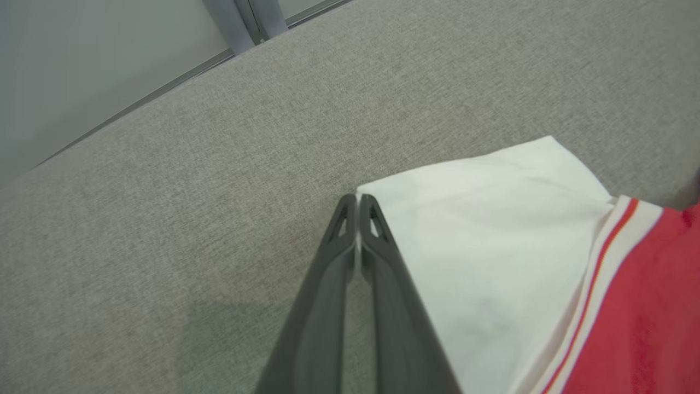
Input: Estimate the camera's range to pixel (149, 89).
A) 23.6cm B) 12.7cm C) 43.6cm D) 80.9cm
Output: C
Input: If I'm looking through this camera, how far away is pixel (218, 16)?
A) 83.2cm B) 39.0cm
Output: B
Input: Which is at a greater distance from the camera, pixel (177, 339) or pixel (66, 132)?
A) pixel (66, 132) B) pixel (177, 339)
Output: A
